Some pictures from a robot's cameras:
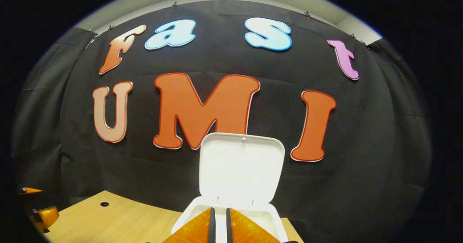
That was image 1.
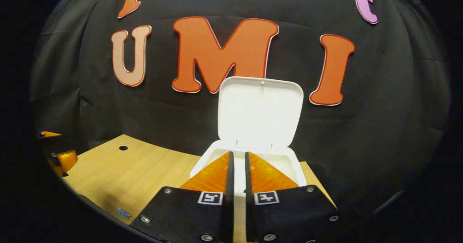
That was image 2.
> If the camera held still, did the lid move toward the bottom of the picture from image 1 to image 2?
No.
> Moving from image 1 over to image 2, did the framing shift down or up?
Down.
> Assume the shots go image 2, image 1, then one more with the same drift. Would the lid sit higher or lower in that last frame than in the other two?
Lower.
